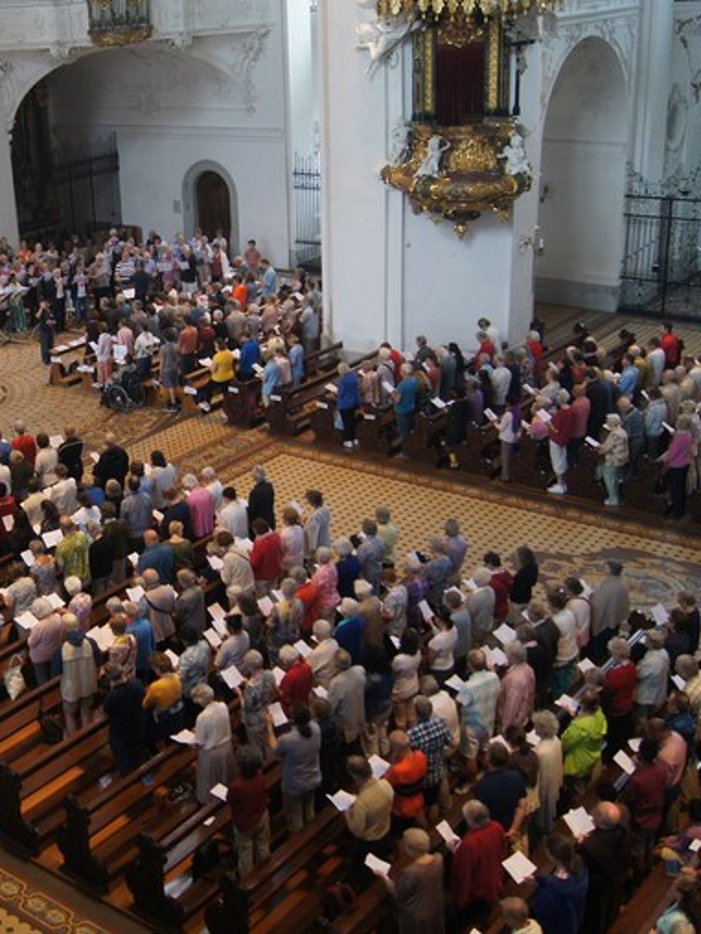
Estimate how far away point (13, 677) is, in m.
11.13
